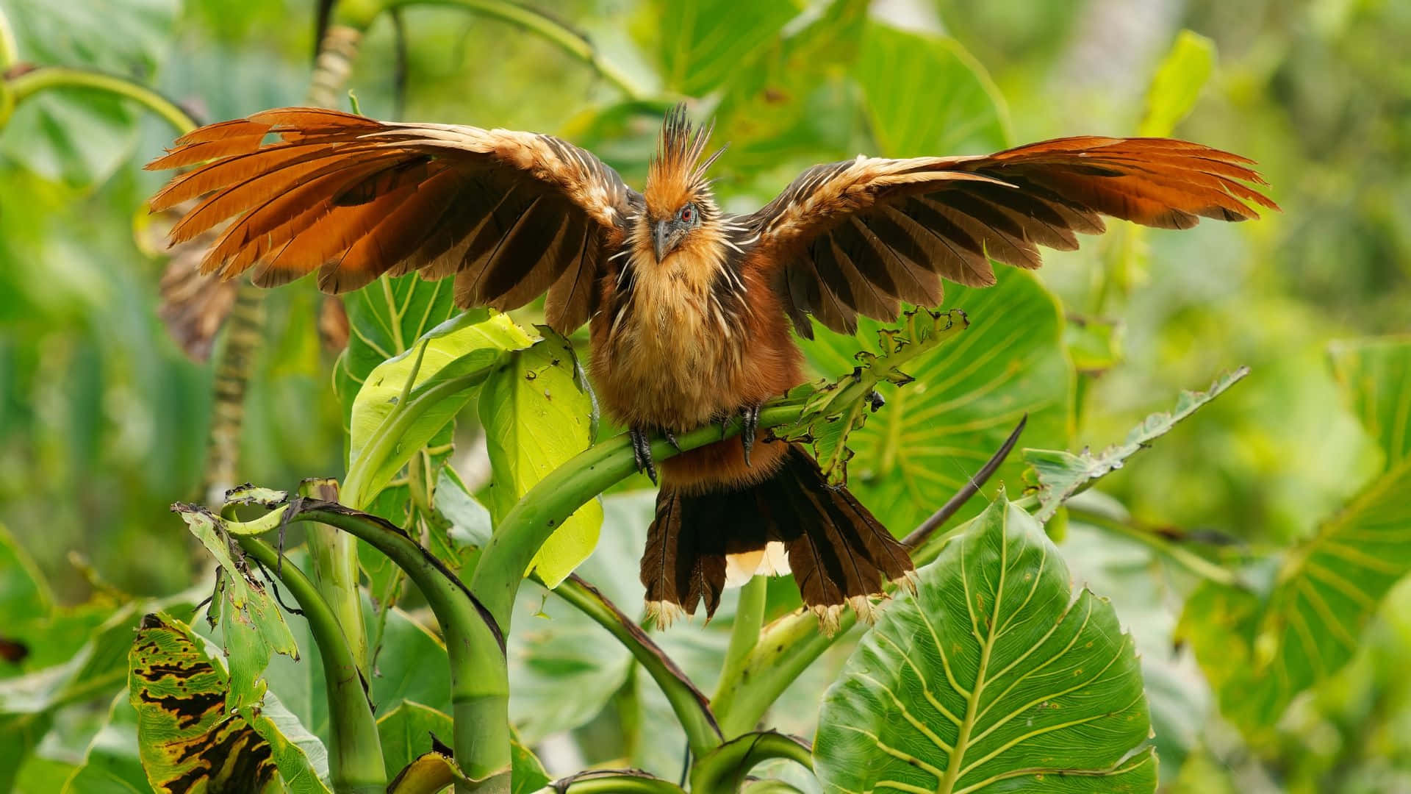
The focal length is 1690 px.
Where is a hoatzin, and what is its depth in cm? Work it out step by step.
Pixel: (682, 286)
Edge pixels: (174, 234), (1266, 201)
Size in the image = sqrt((1266 - 174)**2 + (234 - 201)**2) = 1092 px
Real size ~ 90.9 cm
Distance from the camera = focal length * real size / size in the image = 1690 * 90.9 / 1092 = 140.7 cm
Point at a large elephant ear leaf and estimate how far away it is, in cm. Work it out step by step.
Pixel: (989, 680)
Edge pixels: (820, 714), (1133, 651)
Size in the image = sqrt((1133 - 820)**2 + (714 - 651)**2) = 319 px
Real size ~ 23.5 cm
Distance from the camera = focal length * real size / size in the image = 1690 * 23.5 / 319 = 124.5 cm
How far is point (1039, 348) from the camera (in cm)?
178.3
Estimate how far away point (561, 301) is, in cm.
147.6
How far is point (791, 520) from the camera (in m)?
1.495
